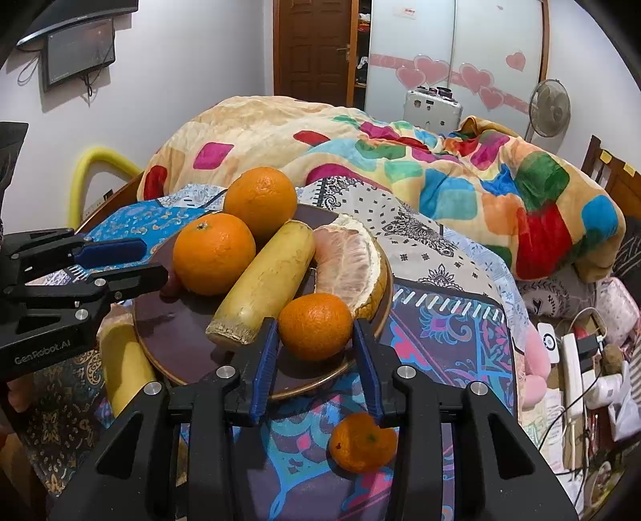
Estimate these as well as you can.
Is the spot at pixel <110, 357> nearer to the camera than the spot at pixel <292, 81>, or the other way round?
the spot at pixel <110, 357>
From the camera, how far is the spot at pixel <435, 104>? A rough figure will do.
~114 cm
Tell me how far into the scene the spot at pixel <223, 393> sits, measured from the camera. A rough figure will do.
~7 cm
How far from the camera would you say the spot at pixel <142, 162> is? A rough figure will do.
~110 cm
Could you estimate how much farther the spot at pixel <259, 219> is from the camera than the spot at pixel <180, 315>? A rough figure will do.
~3 cm
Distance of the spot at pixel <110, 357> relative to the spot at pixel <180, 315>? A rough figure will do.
~6 cm
